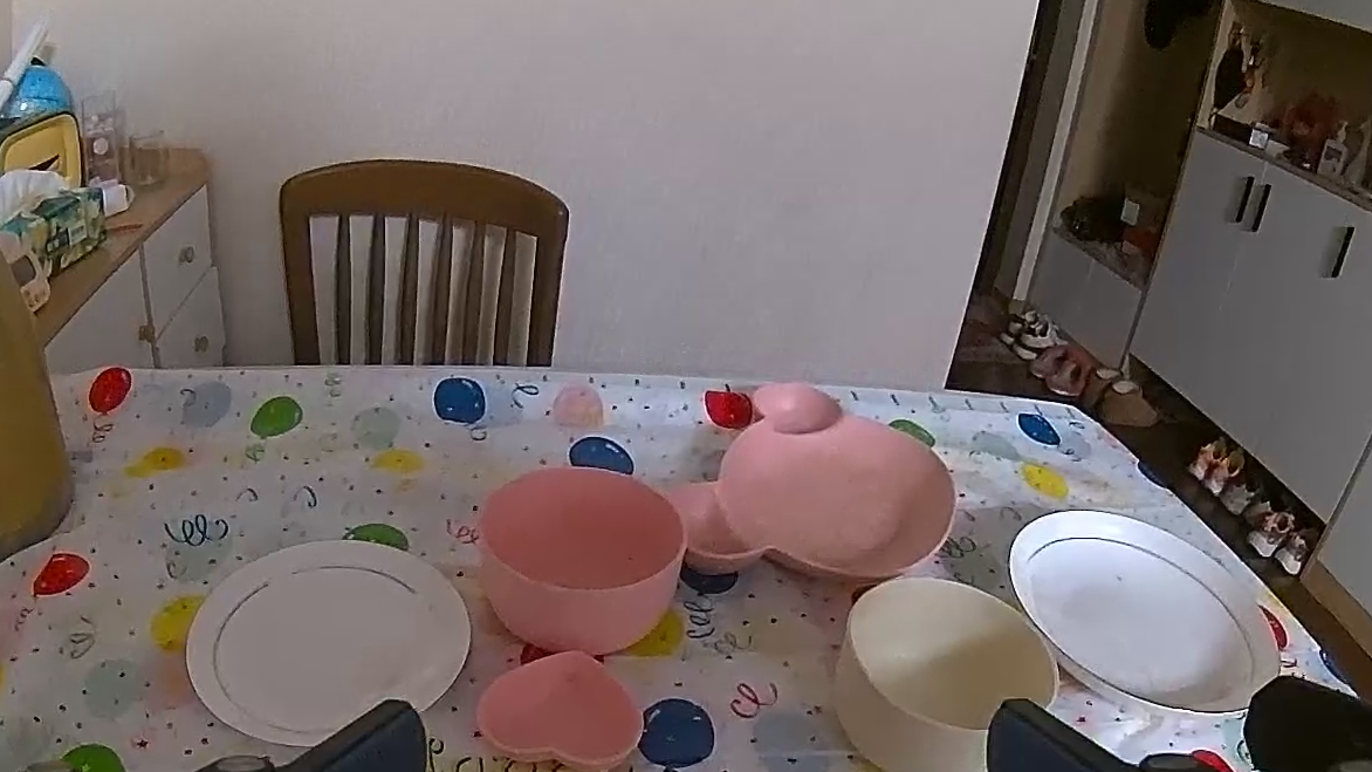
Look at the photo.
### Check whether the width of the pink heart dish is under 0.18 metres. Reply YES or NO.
YES

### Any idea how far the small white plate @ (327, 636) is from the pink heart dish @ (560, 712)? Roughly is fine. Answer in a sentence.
The segment joining the small white plate and the pink heart dish has a length of 0.14 metres.

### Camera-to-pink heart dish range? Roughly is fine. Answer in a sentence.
The distance from the camera to the pink heart dish is 0.41 metres.

